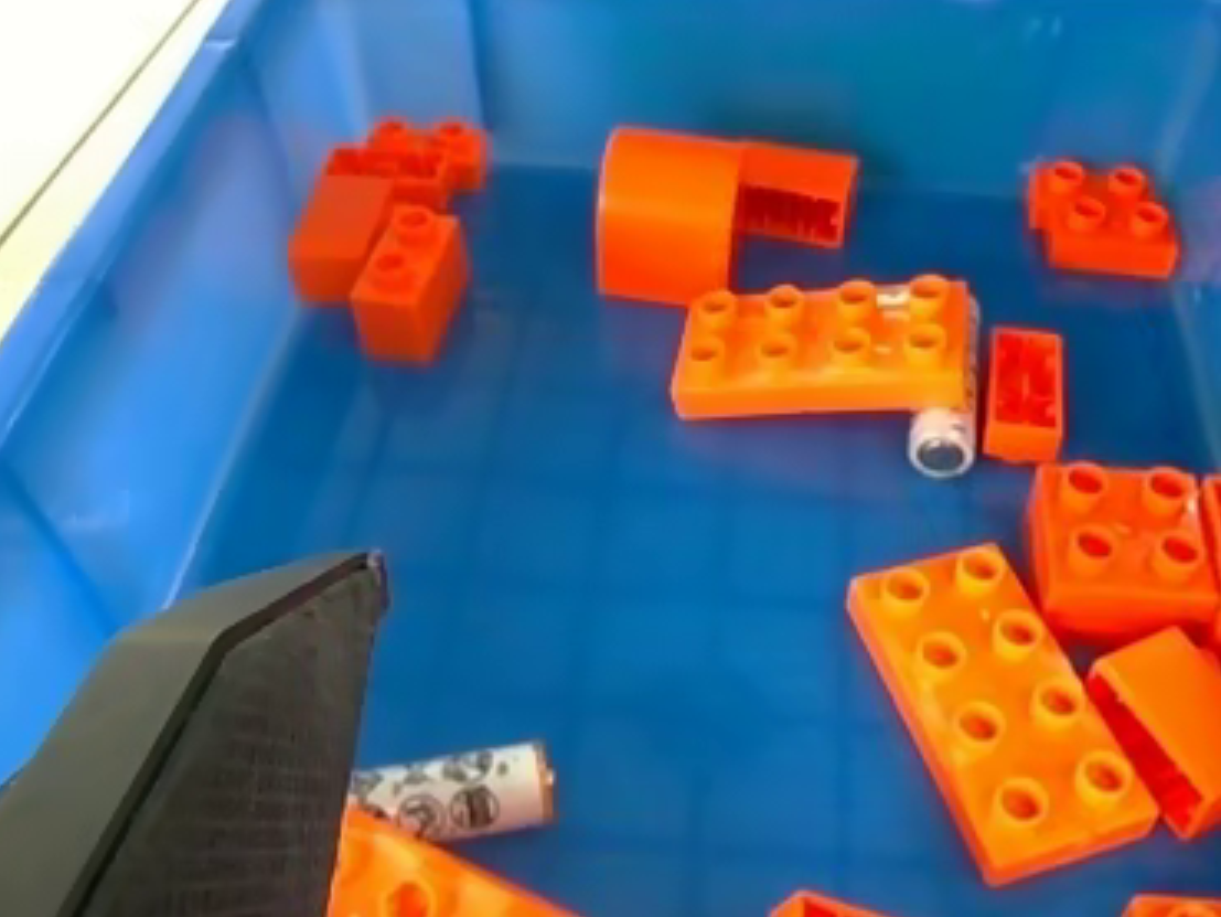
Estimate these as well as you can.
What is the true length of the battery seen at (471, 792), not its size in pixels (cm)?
2.8 cm
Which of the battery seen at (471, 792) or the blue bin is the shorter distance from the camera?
The battery
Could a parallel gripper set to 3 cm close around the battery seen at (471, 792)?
Yes
